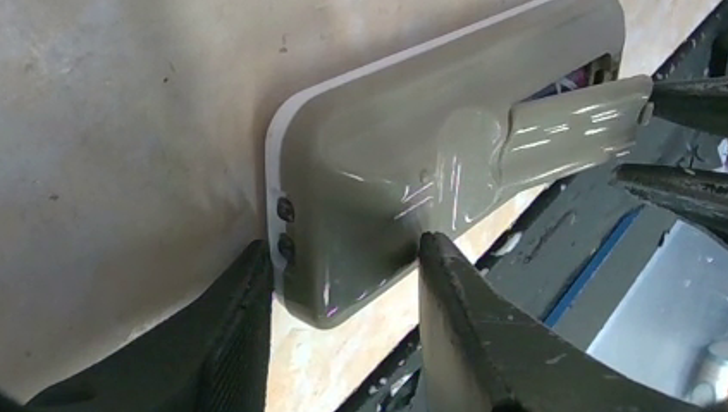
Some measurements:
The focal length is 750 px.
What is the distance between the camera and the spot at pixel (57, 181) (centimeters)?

10.9 cm

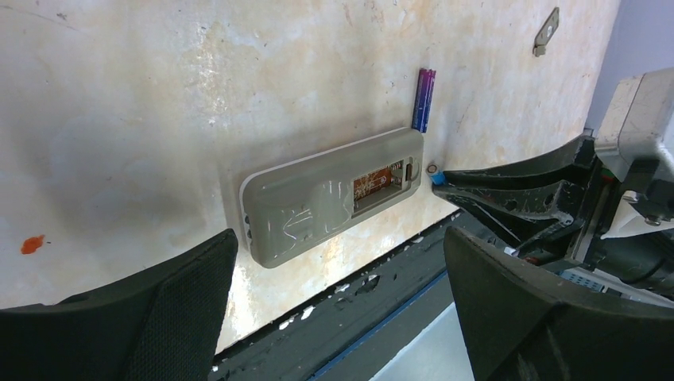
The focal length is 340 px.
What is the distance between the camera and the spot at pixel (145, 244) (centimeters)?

14.0 cm

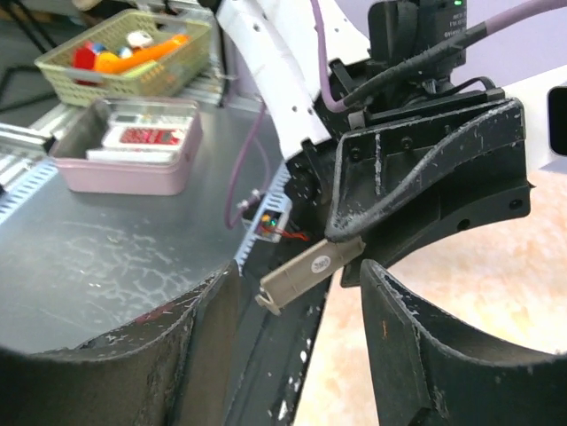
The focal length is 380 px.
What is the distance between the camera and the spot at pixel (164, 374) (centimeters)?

7.1 cm

